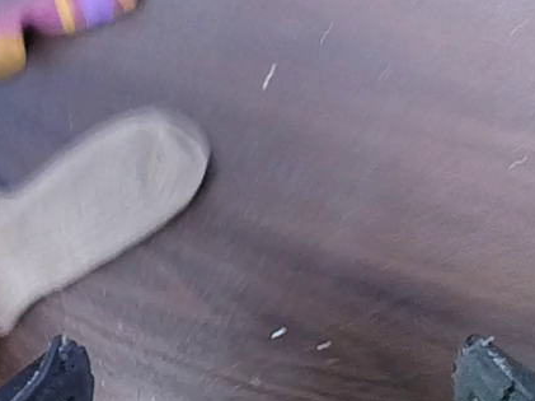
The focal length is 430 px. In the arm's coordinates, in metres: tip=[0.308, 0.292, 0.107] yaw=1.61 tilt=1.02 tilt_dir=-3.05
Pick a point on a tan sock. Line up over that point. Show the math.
Tan sock: pixel (17, 246)
Spot straight below the gripper: (290, 384)
Gap right in the picture ≈ -0.155 m
Gap up in the picture ≈ 0.067 m
Picture right, in the arm's axes = (cos(yaw), sin(yaw)) = (cos(1.61), sin(1.61)) = (-0.039, 0.999)
Picture up, in the arm's axes = (-sin(yaw), cos(yaw)) = (-0.999, -0.039)
Move = gap right × picture right + gap up × picture up = -0.155 × (-0.039, 0.999) + 0.067 × (-0.999, -0.039) = (-0.061, -0.157) m
Goal = tip + move = (0.308, 0.292) + (-0.061, -0.157) = (0.247, 0.135) m
Distance to move = √((-0.061)² + (-0.157)²) = 0.168 m
Lined up to begin with (within 0.02 m)? 0.168 ≥ 0.02, so no
